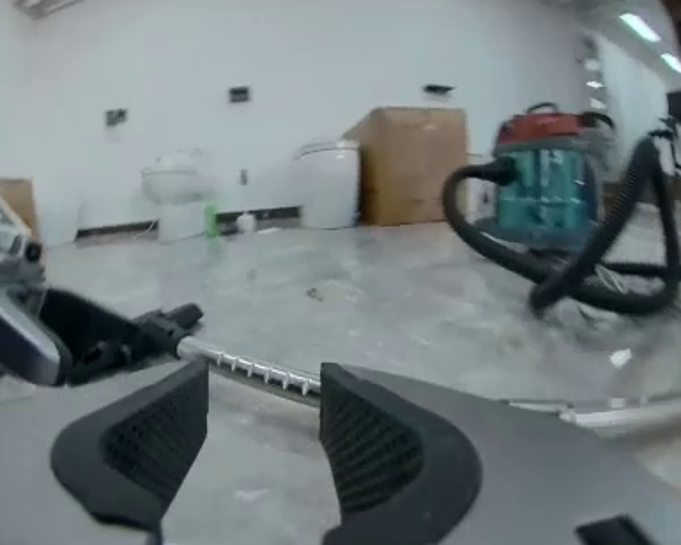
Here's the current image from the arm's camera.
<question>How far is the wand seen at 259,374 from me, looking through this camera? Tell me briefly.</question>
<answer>Somewhere near 0.9 feet.</answer>
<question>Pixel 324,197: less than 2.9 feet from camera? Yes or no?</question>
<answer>no</answer>
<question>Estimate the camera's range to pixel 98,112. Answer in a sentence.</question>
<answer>I'd estimate 4.6 feet.</answer>
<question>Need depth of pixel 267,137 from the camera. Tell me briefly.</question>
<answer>Around 6.3 feet.</answer>
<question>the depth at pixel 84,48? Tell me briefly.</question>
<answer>Looks like 3.8 feet.</answer>
